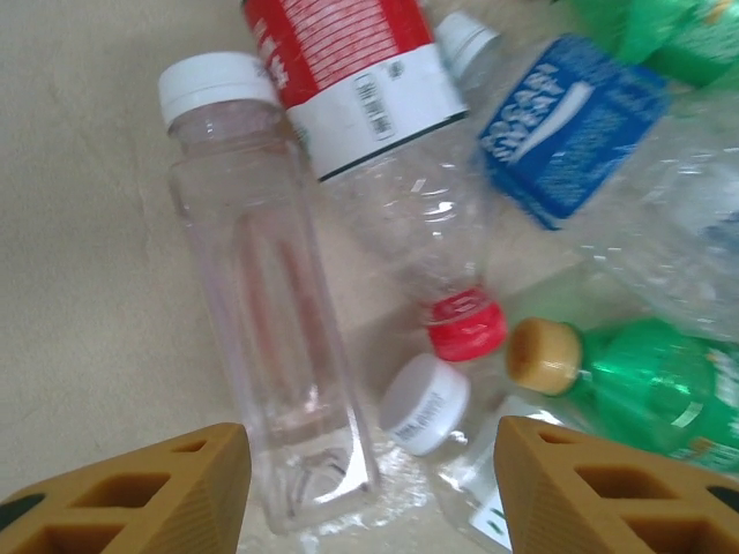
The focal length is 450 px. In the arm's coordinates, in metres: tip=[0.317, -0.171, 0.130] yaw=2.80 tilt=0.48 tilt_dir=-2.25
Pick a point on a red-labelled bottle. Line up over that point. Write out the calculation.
Red-labelled bottle: at (370, 92)
Where the gripper would land: (336, 373)
Gap right in the picture ≈ 0.009 m
Gap up in the picture ≈ 0.092 m
Picture right, in the arm's axes = (cos(yaw), sin(yaw)) = (cos(2.80), sin(2.80)) = (-0.942, 0.335)
Picture up, in the arm's axes = (-sin(yaw), cos(yaw)) = (-0.335, -0.942)
Move = gap right × picture right + gap up × picture up = 0.009 × (-0.942, 0.335) + 0.092 × (-0.335, -0.942) = (-0.039, -0.084) m
Goal = tip + move = (0.317, -0.171) + (-0.039, -0.084) = (0.278, -0.255) m
Length of the move = √((-0.039)² + (-0.084)²) = 0.093 m
Lined up to begin with (within 0.02 m)? 0.093 ≥ 0.02, so no
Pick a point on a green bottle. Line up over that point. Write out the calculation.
Green bottle: at (648, 382)
Where the gripper would land: (336, 373)
Gap right in the picture ≈ 0.124 m
Gap up in the picture ≈ -0.008 m
Picture right, in the arm's axes = (cos(yaw), sin(yaw)) = (cos(2.80), sin(2.80)) = (-0.942, 0.335)
Picture up, in the arm's axes = (-sin(yaw), cos(yaw)) = (-0.335, -0.942)
Move = gap right × picture right + gap up × picture up = 0.124 × (-0.942, 0.335) + (-0.008) × (-0.335, -0.942) = (-0.114, 0.049) m
Goal = tip + move = (0.317, -0.171) + (-0.114, 0.049) = (0.203, -0.122) m
Length of the move = √((-0.114)² + 0.049²) = 0.124 m
Lined up to begin with (within 0.02 m)? 0.124 ≥ 0.02, so no
